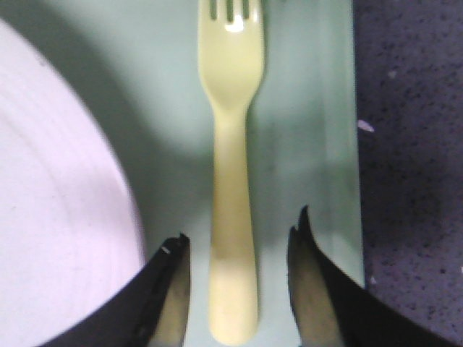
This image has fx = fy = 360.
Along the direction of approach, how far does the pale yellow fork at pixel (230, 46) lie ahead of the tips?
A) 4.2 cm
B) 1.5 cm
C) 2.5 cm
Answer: A
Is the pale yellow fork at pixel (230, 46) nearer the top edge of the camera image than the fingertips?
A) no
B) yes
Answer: B
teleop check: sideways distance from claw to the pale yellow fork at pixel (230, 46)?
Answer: 0.3 cm left
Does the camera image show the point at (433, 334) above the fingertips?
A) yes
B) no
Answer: B
